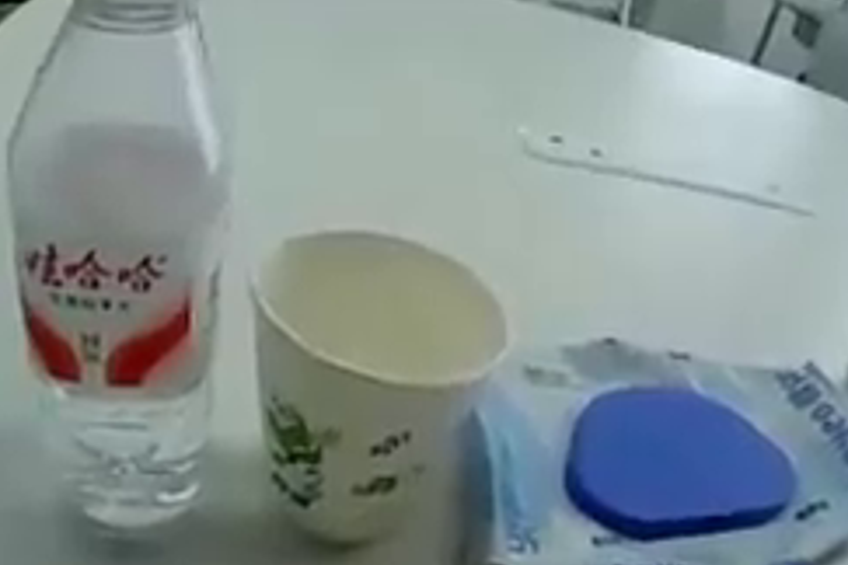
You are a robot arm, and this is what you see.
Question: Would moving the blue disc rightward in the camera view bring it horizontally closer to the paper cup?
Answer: no

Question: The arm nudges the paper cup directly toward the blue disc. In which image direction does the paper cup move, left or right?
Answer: right

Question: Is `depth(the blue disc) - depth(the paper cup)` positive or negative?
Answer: positive

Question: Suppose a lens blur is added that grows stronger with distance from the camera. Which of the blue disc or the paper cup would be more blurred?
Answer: the blue disc

